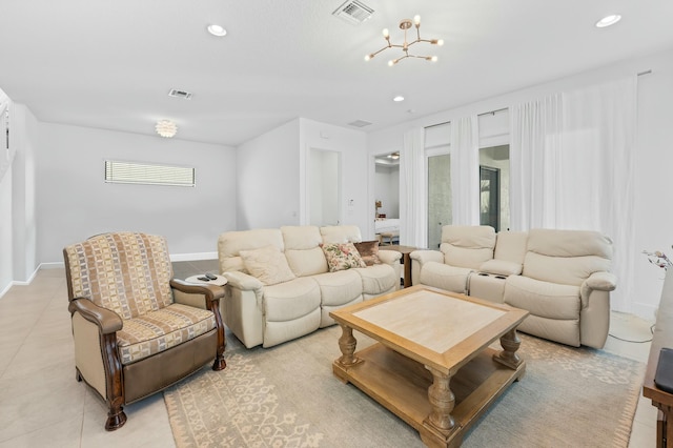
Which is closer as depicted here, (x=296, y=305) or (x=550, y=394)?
(x=550, y=394)

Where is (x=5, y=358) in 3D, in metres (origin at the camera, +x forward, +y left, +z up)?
(2.36, 2.67, -1.08)

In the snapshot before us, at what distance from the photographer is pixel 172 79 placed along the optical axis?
3613 mm

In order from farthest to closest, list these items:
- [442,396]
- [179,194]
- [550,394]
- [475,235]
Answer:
[179,194] > [475,235] > [550,394] > [442,396]

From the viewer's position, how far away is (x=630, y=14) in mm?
2482

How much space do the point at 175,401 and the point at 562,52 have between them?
15.4ft

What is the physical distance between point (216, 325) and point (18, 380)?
1.42m

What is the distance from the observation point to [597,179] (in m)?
3.48

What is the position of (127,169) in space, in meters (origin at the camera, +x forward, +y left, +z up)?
(6.25, 4.46, 1.16)

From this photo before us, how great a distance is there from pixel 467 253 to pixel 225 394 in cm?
316

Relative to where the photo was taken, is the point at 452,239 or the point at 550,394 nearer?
the point at 550,394

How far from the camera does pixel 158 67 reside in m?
3.32

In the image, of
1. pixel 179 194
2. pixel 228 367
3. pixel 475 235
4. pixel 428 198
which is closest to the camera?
pixel 228 367

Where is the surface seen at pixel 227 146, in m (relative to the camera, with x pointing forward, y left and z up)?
(7.50, 2.79, 1.98)

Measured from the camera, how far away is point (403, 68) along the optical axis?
11.3 feet

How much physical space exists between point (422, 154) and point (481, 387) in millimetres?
4184

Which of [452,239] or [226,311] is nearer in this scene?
[226,311]

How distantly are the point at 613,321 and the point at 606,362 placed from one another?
1169 mm

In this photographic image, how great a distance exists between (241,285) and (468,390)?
178 centimetres

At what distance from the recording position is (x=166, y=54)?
303 cm

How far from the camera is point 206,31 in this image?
8.66ft

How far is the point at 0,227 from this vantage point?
396 cm

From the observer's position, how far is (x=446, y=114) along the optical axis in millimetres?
4898
